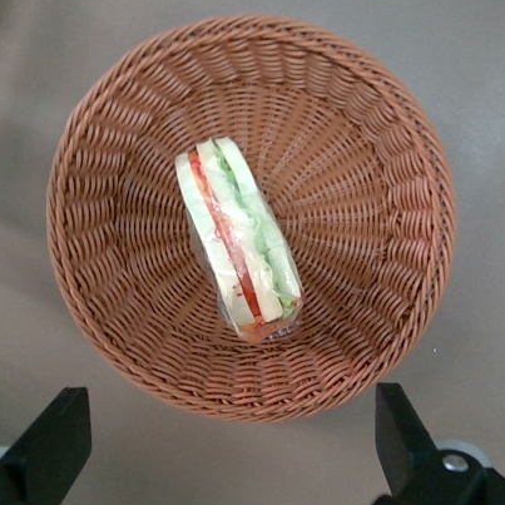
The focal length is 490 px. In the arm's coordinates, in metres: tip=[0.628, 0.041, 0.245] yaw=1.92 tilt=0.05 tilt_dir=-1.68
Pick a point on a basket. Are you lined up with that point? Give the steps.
Basket: at (341, 147)
Going straight down, the gripper lands at: (254, 270)
Offset right in the picture ≈ 0.062 m
Offset up in the picture ≈ 0.072 m
Picture right, in the arm's axes = (cos(yaw), sin(yaw)) = (cos(1.92), sin(1.92)) = (-0.342, 0.940)
Picture up, in the arm's axes = (-sin(yaw), cos(yaw)) = (-0.940, -0.342)
Move = offset right · picture right + offset up · picture up = 0.062 · (-0.342, 0.940) + 0.072 · (-0.940, -0.342) = (-0.089, 0.034) m
Goal = tip + move = (0.628, 0.041) + (-0.089, 0.034) = (0.539, 0.075) m
Distance to move = √((-0.089)² + 0.034²) = 0.095 m
Lined up (within 0.02 m)? 0.095 ≥ 0.02, so no
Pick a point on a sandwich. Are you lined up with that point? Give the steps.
Sandwich: at (246, 251)
Going straight down, the gripper lands at: (254, 270)
Offset right in the picture ≈ -0.006 m
Offset up in the picture ≈ 0.010 m
Picture right, in the arm's axes = (cos(yaw), sin(yaw)) = (cos(1.92), sin(1.92)) = (-0.342, 0.940)
Picture up, in the arm's axes = (-sin(yaw), cos(yaw)) = (-0.940, -0.342)
Move = offset right · picture right + offset up · picture up = -0.006 · (-0.342, 0.940) + 0.010 · (-0.940, -0.342) = (-0.007, -0.009) m
Goal = tip + move = (0.628, 0.041) + (-0.007, -0.009) = (0.621, 0.032) m
Distance to move = √((-0.007)² + (-0.009)²) = 0.011 m
Lined up (within 0.02 m)? 0.011 < 0.02, so yes
